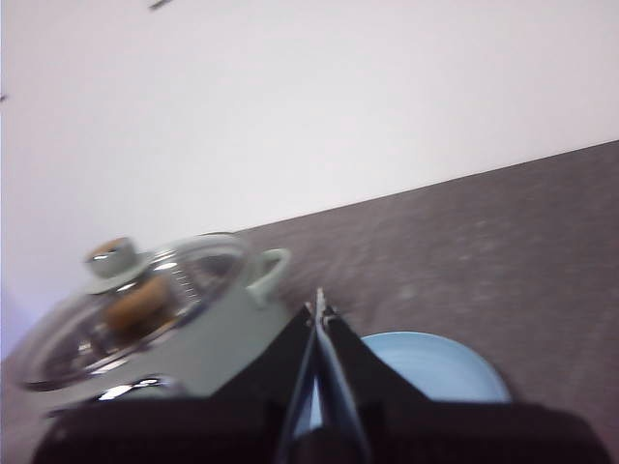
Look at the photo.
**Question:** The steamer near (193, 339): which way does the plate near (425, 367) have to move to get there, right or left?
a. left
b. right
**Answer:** a.

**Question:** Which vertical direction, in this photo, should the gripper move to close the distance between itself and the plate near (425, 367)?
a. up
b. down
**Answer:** b.

